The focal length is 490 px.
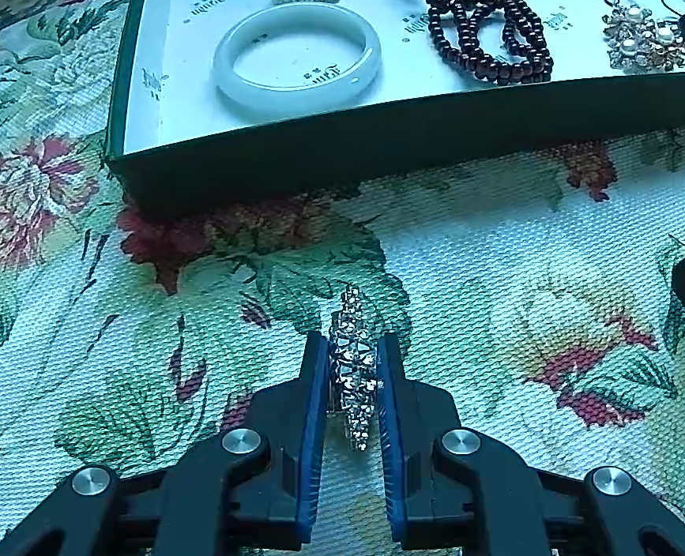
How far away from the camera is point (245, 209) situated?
0.519 feet

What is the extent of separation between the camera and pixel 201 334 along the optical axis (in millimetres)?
139

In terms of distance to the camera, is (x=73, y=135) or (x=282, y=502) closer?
(x=282, y=502)

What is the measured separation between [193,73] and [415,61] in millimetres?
95

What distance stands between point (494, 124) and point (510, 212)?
0.098 ft

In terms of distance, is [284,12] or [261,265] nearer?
[261,265]

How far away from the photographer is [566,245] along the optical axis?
147 mm

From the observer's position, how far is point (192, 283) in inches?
5.79

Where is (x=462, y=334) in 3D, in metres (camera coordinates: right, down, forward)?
(0.034, 0.017, 0.136)

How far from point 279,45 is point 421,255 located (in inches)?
4.60

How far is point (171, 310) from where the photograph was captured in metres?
0.14

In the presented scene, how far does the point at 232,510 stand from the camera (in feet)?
0.23

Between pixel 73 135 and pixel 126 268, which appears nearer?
pixel 126 268

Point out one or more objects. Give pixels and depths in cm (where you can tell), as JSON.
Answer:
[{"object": "pearl brooch", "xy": [641, 38], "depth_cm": 17.6}, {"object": "green tray", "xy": [432, 137], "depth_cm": 14.5}, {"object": "sparkling rhinestone brooch", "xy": [355, 351], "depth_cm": 12.7}, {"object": "white jade bangle", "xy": [297, 58]}]

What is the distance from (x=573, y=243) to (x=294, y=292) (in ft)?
0.30

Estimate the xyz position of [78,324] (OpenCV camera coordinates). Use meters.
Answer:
(-0.085, 0.017, 0.141)

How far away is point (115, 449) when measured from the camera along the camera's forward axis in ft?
0.41

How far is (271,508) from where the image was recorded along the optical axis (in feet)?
0.23
